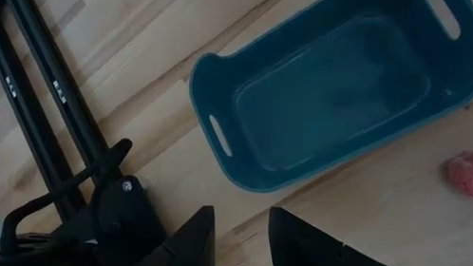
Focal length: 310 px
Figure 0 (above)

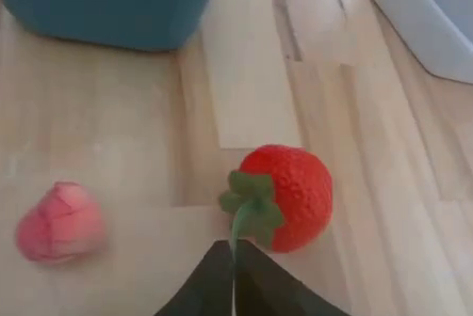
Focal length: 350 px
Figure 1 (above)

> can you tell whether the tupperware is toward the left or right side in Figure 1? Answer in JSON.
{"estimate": "left"}
